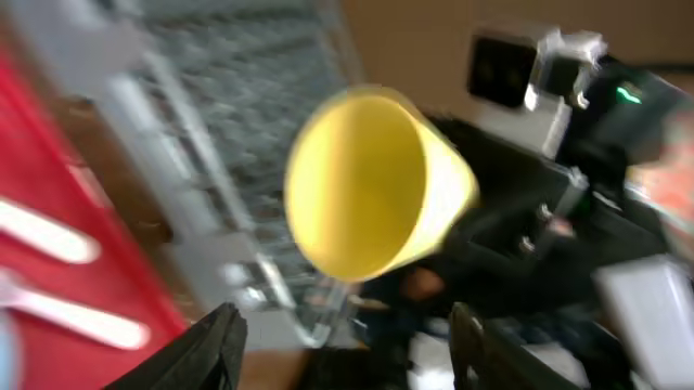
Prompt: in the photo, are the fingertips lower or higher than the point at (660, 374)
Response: Higher.

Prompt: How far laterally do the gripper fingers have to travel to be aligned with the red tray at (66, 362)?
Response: Left: 209 millimeters.

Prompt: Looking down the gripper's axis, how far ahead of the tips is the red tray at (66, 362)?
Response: 107 millimeters.

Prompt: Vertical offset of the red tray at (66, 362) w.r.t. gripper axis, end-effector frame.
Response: Down: 153 millimeters.

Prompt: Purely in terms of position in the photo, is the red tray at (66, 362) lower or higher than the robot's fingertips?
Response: Lower.

